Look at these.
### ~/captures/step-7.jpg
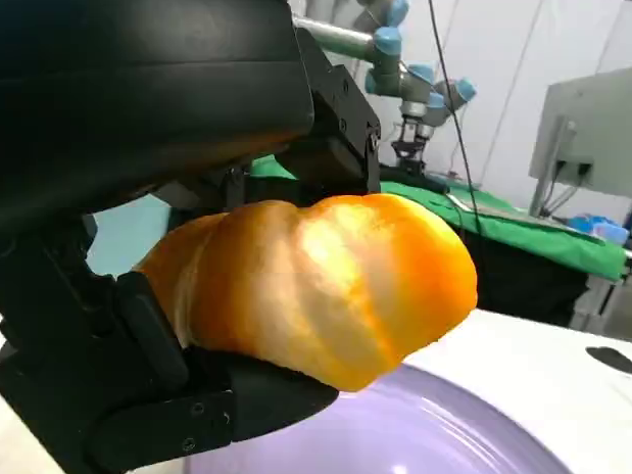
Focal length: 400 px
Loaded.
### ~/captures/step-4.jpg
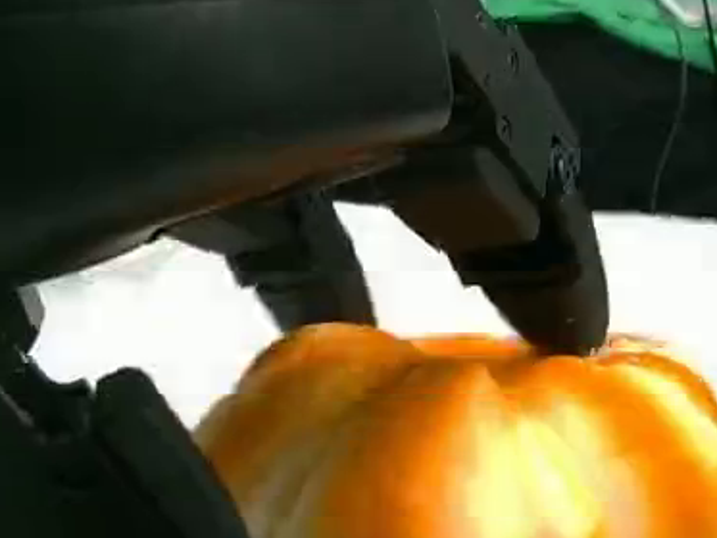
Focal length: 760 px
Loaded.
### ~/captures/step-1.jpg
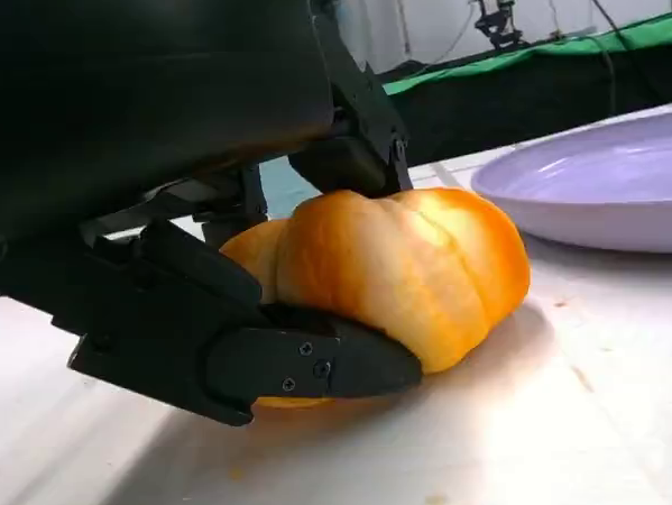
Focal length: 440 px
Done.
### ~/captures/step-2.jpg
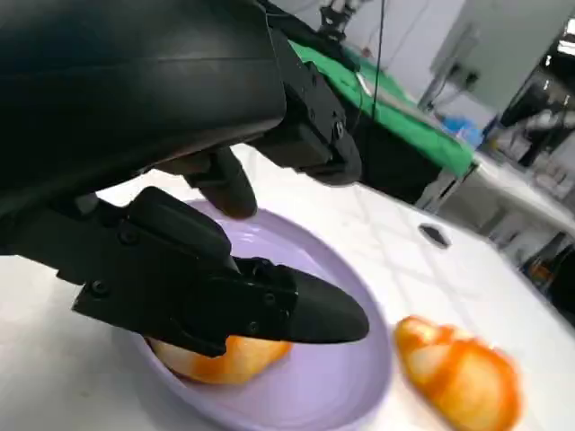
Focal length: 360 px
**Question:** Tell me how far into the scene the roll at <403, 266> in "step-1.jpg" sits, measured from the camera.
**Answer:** 10.7 cm

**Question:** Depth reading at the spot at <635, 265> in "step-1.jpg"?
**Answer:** 15.4 cm

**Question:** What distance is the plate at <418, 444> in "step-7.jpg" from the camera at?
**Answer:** 23.8 cm

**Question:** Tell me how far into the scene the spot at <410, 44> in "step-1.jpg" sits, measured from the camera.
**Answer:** 163.9 cm

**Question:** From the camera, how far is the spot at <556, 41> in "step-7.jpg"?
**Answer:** 179.5 cm

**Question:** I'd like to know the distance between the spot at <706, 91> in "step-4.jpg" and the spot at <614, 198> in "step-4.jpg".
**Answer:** 14.1 cm

